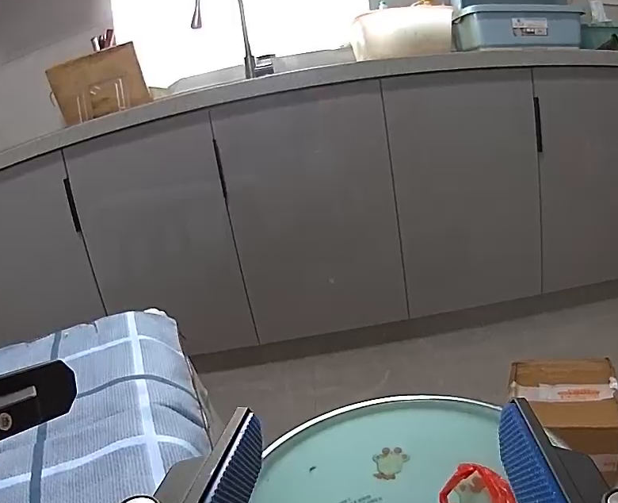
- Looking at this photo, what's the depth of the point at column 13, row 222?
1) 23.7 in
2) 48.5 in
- 2
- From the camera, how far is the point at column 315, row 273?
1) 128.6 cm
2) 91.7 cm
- 1
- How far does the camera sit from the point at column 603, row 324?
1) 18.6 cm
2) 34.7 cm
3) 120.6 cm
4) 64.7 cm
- 3
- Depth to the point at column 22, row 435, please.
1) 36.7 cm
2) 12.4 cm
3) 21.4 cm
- 1
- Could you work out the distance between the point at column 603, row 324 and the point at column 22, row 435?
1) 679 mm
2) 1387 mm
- 2
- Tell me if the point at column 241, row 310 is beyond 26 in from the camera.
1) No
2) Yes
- 2
